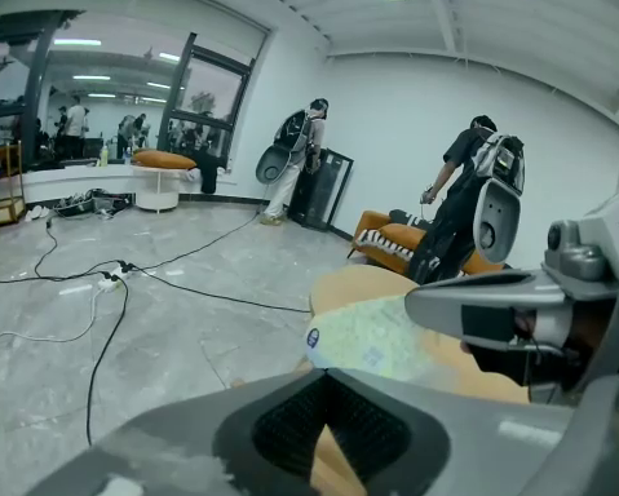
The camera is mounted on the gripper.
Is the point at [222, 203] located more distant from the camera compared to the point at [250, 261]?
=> yes
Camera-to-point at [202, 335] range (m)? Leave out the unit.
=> 0.7
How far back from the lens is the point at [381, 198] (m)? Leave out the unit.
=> 2.2
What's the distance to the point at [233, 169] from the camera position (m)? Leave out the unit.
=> 2.5
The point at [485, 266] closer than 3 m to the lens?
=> yes
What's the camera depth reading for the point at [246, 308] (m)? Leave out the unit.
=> 0.9
